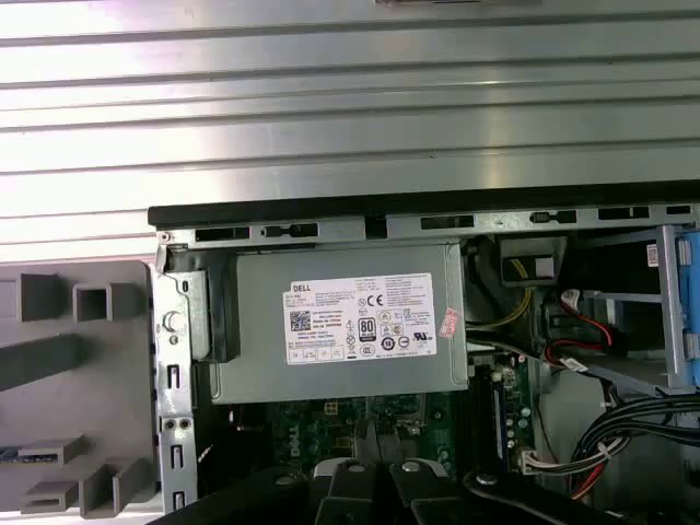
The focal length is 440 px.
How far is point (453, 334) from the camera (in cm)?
22.5
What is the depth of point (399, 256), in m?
0.225
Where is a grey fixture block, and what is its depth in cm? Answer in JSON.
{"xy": [27, 361], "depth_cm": 31.5}
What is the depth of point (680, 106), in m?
0.392
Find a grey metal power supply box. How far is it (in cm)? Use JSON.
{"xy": [341, 322], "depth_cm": 22.4}
